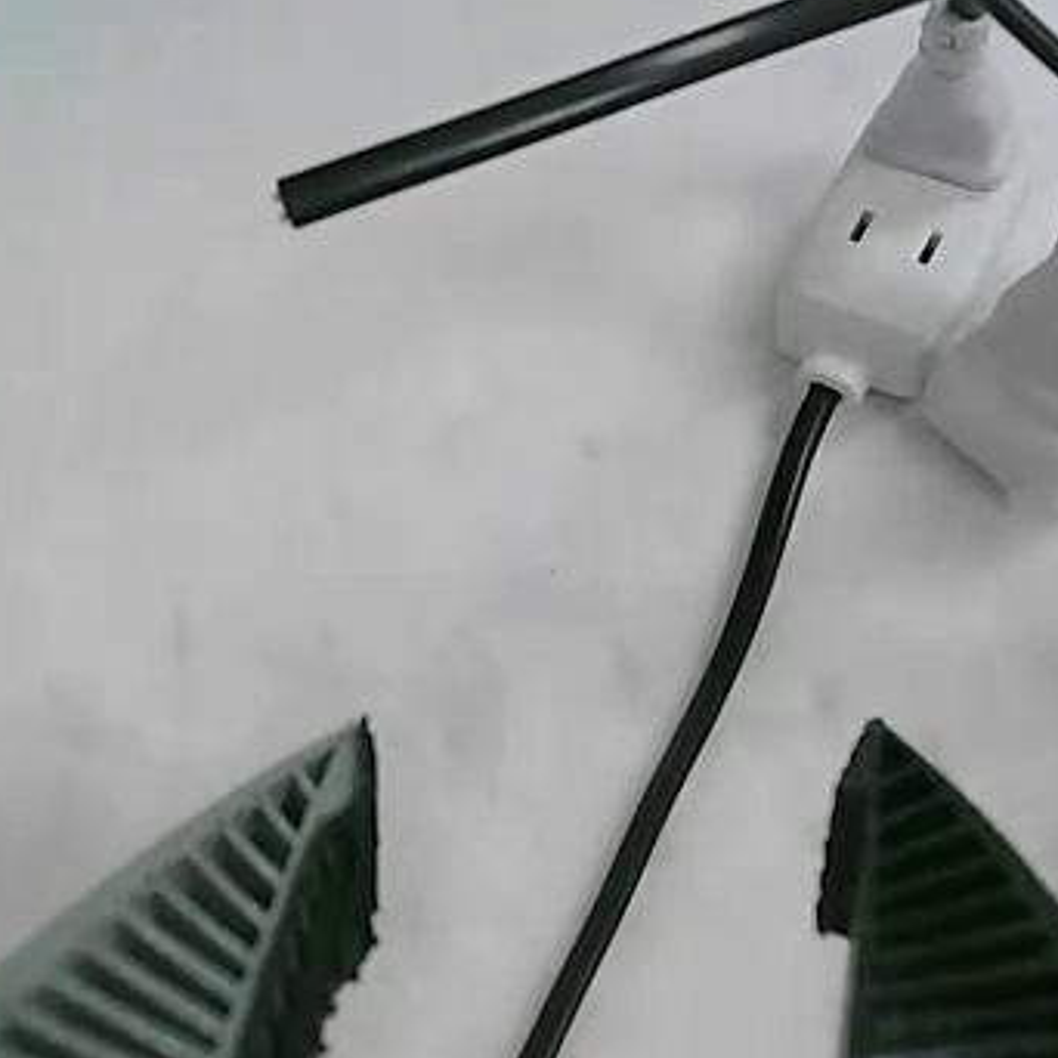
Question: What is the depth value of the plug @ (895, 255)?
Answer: Approx. 9.6 inches

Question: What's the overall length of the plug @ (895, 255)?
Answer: Approx. 2.2 inches

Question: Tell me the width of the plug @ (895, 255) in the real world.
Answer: Approx. 1.2 inches

